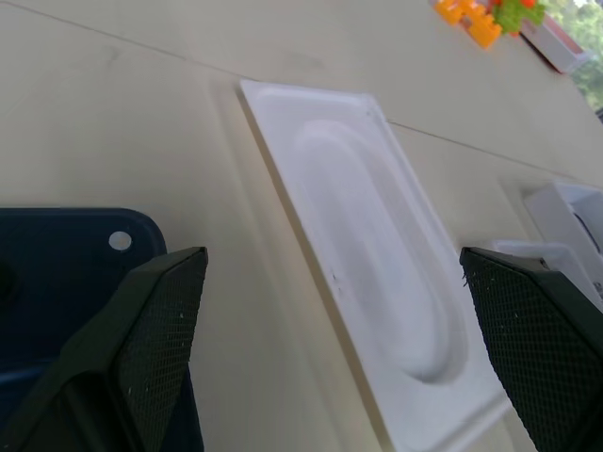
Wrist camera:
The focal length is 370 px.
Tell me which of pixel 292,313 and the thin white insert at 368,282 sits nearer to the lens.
Pixel 292,313
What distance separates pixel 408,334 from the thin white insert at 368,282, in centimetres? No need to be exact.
3 cm
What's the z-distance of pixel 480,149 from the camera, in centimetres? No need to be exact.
29 cm
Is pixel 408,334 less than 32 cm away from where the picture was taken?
Yes
